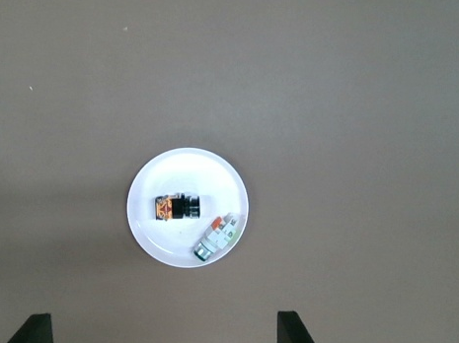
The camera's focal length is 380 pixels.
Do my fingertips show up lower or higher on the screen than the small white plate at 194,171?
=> Lower.
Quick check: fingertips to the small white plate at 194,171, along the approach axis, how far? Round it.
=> About 0.43 m.
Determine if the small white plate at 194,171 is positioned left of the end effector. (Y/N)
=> N.
